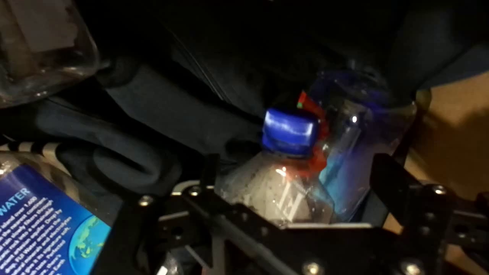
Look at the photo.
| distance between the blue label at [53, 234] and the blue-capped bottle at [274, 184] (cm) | 13.2 |
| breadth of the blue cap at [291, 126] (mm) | 31 |
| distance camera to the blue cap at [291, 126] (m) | 0.156 |
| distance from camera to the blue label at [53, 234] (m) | 0.165 |
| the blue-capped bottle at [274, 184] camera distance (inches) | 6.2 |
